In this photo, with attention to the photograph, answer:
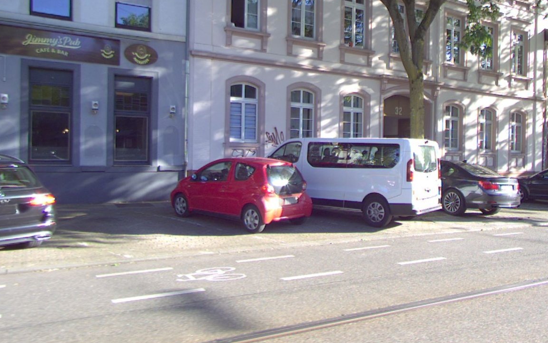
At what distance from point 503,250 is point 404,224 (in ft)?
10.3

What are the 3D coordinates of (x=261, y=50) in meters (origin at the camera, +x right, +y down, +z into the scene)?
(-0.39, -3.86, 15.45)

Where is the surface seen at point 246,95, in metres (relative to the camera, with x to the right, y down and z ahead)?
(-0.91, -2.45, 15.54)

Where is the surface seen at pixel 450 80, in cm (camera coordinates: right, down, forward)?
(753, -373, 1945)

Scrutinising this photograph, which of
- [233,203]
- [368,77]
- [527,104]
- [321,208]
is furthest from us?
[527,104]

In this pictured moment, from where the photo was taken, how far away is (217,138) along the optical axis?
15.0 meters

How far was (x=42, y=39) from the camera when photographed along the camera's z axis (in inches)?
492

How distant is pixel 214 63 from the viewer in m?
14.8

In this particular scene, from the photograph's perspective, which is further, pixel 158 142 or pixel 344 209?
pixel 158 142

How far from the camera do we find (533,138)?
73.4 feet

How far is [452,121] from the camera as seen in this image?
20501 mm

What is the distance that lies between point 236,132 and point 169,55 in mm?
3132

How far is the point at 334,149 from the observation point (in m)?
12.9

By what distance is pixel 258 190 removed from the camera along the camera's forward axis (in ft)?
31.3

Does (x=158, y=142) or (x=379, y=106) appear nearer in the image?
(x=158, y=142)

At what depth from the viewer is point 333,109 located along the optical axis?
1696cm

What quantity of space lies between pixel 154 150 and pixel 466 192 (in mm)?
8892

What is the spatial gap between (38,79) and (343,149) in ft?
27.3

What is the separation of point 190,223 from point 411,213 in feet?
18.1

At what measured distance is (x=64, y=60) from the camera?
1282cm

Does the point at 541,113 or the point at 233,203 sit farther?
the point at 541,113

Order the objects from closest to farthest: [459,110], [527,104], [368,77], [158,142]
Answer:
1. [158,142]
2. [368,77]
3. [459,110]
4. [527,104]

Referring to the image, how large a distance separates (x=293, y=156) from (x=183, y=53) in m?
5.08
